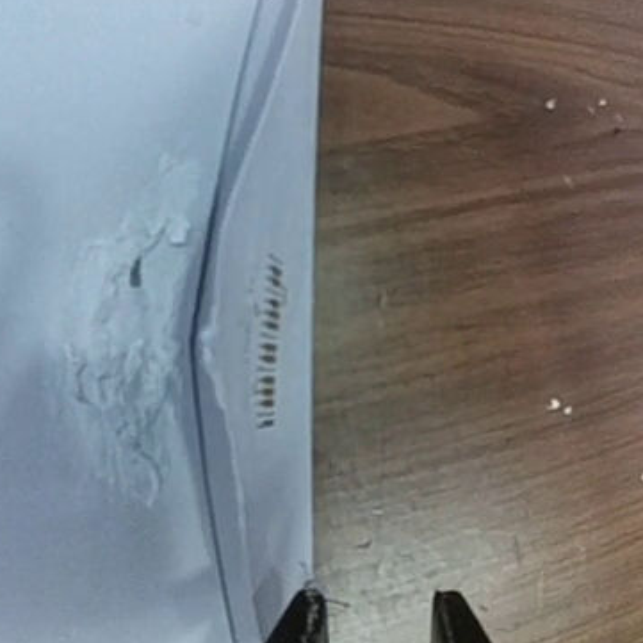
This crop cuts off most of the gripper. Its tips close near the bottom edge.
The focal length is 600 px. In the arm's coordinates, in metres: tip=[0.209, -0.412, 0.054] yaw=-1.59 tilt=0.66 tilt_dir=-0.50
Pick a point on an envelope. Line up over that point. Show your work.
Envelope: pixel (86, 364)
Where the gripper would land: (316, 554)
Error right in the picture ≈ -0.054 m
Error up in the picture ≈ 0.044 m
Picture right, in the arm's axes = (cos(yaw), sin(yaw)) = (cos(-1.59), sin(-1.59)) = (-0.019, -1.000)
Picture up, in the arm's axes = (-sin(yaw), cos(yaw)) = (1.000, -0.019)
Move = error right × picture right + error up × picture up = -0.054 × (-0.019, -1.000) + 0.044 × (1.000, -0.019) = (0.045, 0.053) m
Goal = tip + move = (0.209, -0.412) + (0.045, 0.053) = (0.254, -0.359) m
Length of the move = √(0.045² + 0.053²) = 0.070 m
Lined up before moving (within 0.02 m)? 0.070 ≥ 0.02, so no
